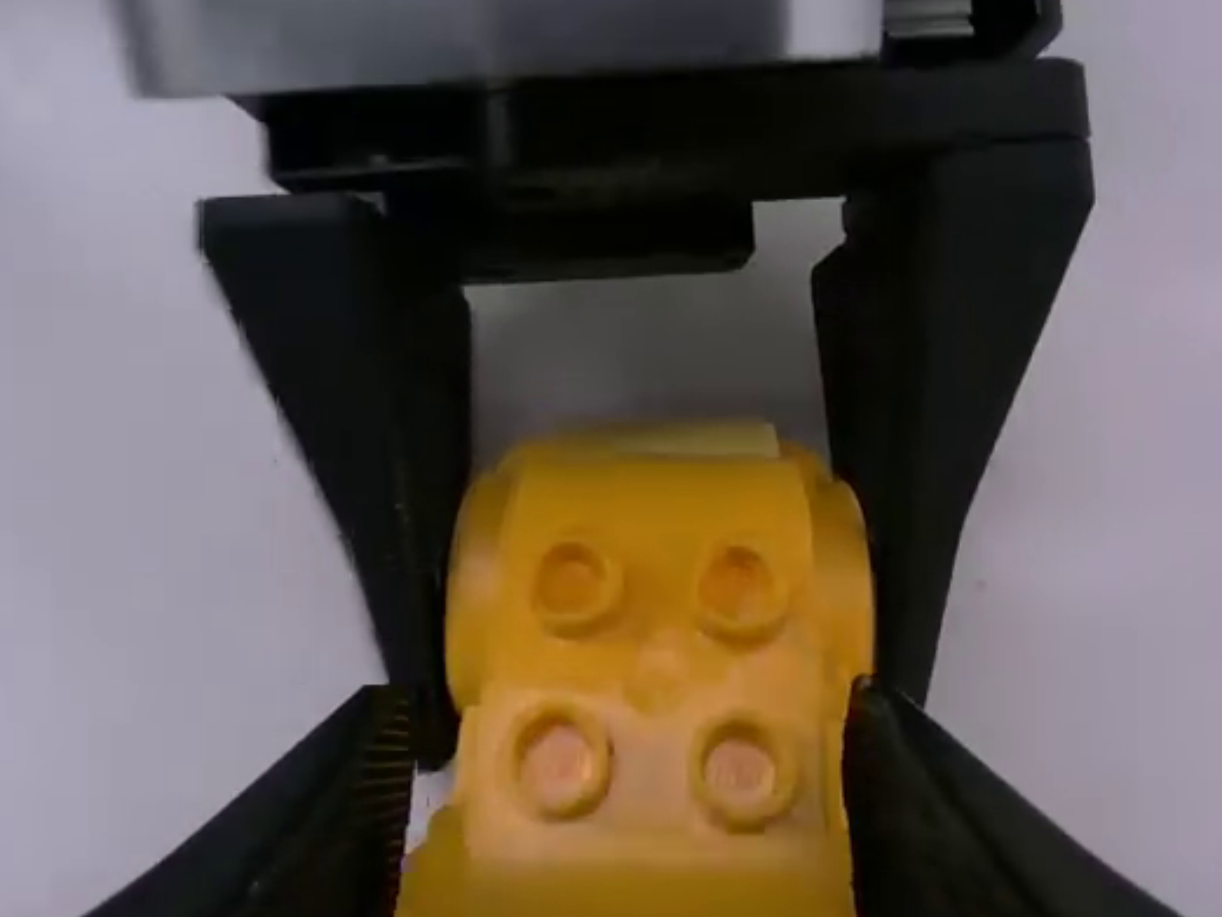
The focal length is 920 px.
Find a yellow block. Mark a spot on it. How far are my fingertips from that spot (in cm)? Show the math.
Where the fingertips would meet: pixel (624, 732), depth ≈ 9.5 cm
Yellow block: pixel (664, 606), depth ≈ 8.9 cm
Ahead = object depth - fingertip depth = 8.9 - 9.5 = -0.6 cm
Right of the fingertips ≈ 0.4 cm
Down from the fingertips ≈ -1.4 cm
Distance = √(ahead² + right² + down²) = √((-0.6)² + 0.4² + (-1.4)²) = 1.6 cm
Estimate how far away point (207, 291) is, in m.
0.187
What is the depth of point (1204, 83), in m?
0.211
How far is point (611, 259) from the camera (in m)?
0.135
